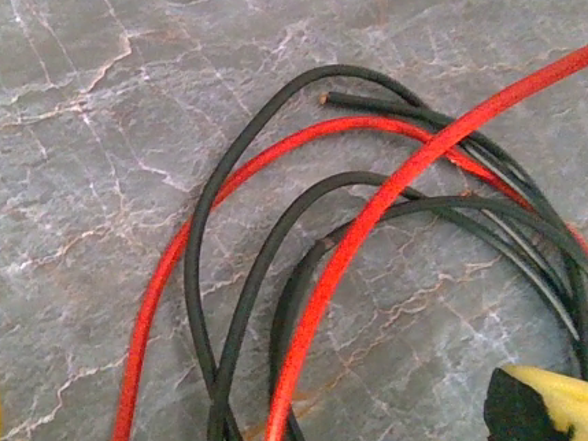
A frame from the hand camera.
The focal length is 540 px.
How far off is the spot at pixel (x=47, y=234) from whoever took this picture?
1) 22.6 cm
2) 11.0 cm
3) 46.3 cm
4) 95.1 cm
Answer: 2) 11.0 cm
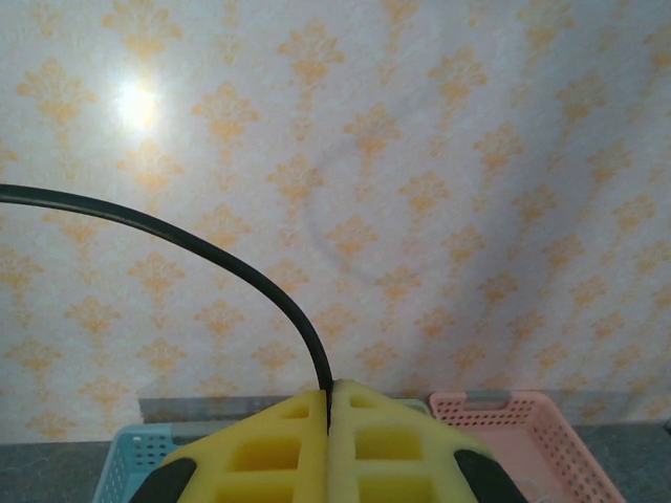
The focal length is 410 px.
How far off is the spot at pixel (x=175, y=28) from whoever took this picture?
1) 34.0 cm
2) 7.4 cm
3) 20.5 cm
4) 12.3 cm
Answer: 1) 34.0 cm
